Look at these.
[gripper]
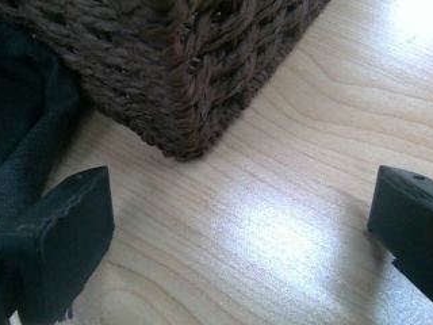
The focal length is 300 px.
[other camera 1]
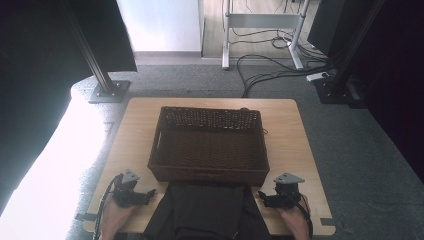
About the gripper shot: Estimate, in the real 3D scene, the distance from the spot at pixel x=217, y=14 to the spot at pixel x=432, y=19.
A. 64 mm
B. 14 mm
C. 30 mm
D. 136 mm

D

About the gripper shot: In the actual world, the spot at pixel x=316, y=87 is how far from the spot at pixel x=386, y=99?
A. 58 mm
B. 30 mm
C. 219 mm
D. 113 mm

B

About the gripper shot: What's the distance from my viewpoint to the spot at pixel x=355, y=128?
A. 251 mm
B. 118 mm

B

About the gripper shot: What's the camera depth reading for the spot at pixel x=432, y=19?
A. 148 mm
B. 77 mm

A

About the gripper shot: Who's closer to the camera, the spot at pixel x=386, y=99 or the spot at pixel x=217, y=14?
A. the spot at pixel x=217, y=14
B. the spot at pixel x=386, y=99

A

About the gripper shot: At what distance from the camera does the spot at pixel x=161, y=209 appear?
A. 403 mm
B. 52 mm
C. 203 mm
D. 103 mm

D

